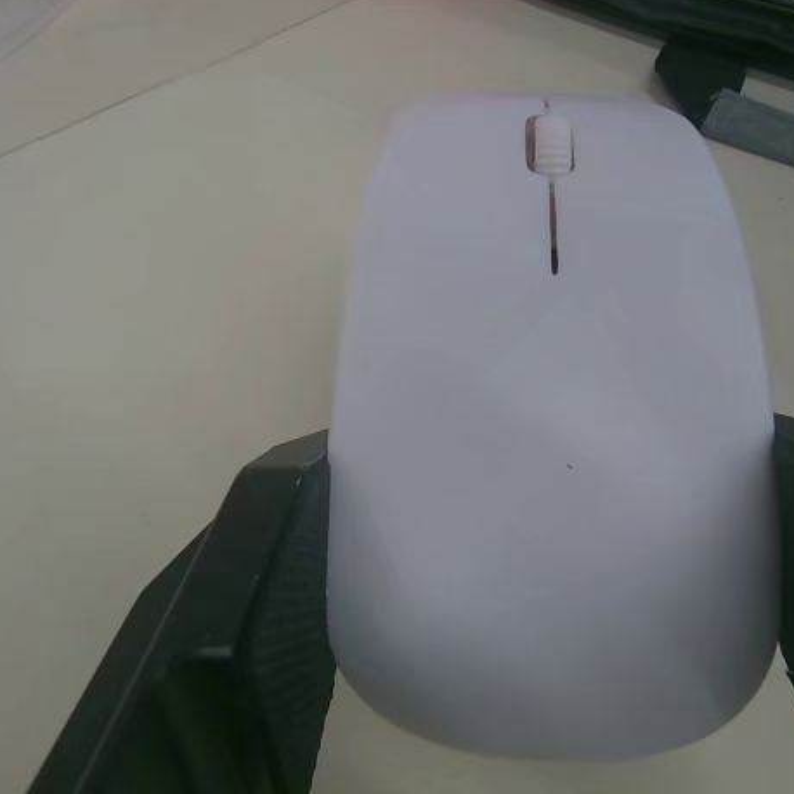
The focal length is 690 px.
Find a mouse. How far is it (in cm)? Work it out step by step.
Location: (555, 552)
Endpoints: (331, 427), (772, 427)
Span in pixels = 772 − 331 = 441 px
Real span ≈ 5.5 cm
Depth = focal length × real span / span in pixels = 690 × 5.5 / 441 = 8.6 cm
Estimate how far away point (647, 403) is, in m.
0.084
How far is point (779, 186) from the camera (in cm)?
24.3
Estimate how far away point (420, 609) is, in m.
0.078
